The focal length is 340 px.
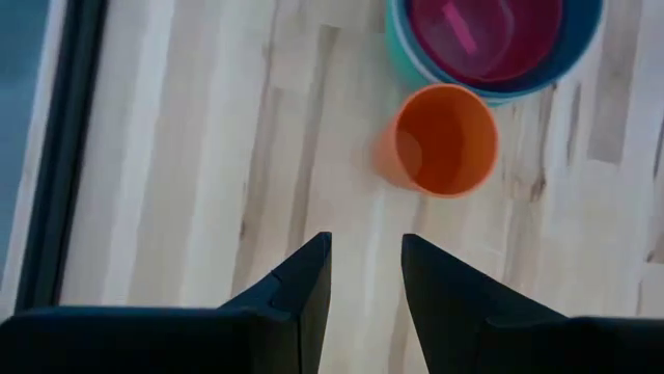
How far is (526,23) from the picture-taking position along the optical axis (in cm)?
27.9

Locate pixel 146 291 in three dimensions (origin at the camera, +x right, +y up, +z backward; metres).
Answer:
(-0.167, -0.089, -0.297)

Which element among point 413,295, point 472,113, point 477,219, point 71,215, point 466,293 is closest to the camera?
point 466,293

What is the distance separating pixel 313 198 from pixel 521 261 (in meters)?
0.23

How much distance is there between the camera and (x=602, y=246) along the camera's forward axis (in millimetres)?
366

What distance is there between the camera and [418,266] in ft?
0.28

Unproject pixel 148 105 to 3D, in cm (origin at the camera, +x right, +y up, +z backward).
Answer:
(-16.5, 7.6, -29.6)

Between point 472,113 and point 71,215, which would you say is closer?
point 472,113

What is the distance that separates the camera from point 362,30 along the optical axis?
0.33 meters

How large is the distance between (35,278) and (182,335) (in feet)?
1.10

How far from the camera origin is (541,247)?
35.5 centimetres

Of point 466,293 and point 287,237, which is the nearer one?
point 466,293

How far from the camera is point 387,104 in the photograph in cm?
32.9

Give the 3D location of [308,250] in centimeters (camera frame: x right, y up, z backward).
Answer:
(-0.7, -1.6, -8.9)

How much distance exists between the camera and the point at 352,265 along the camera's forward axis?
1.064 feet

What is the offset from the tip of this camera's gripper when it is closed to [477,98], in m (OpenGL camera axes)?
(0.090, 0.084, -0.126)

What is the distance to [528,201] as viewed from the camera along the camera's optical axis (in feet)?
1.16

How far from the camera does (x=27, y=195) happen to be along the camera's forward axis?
273mm

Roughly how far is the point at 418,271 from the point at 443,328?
0.053 ft

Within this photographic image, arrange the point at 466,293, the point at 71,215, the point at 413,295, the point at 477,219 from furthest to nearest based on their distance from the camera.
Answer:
the point at 477,219, the point at 71,215, the point at 413,295, the point at 466,293

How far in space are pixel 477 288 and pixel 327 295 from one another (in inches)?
1.52

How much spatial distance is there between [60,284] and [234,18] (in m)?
0.28

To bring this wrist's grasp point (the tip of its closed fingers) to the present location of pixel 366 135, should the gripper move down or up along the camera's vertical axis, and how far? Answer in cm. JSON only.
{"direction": "up", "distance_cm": 7.3}

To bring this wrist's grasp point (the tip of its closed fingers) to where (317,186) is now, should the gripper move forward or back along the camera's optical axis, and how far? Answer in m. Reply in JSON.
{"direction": "forward", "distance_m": 0.210}

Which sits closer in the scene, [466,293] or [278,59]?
[466,293]

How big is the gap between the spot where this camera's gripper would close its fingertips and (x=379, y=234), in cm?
22.2

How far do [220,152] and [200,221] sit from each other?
0.215ft
